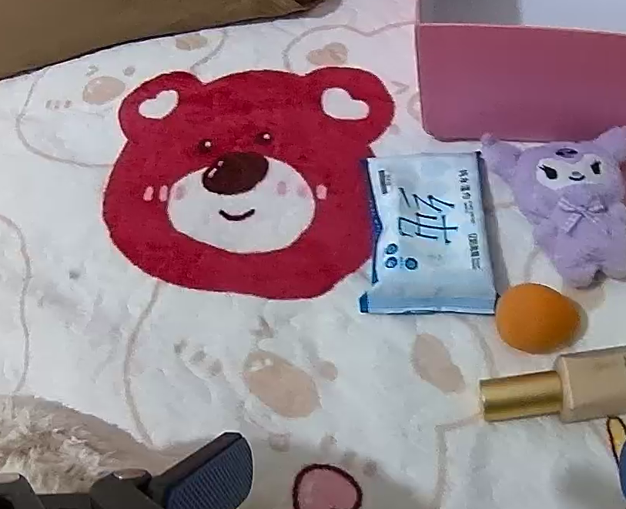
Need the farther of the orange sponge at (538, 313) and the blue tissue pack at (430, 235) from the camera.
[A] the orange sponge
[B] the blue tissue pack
[B] the blue tissue pack
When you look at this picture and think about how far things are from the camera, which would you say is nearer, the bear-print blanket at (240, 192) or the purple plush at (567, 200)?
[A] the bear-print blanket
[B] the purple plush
[B] the purple plush
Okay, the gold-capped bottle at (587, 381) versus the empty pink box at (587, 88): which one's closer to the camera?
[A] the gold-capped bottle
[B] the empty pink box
[A] the gold-capped bottle
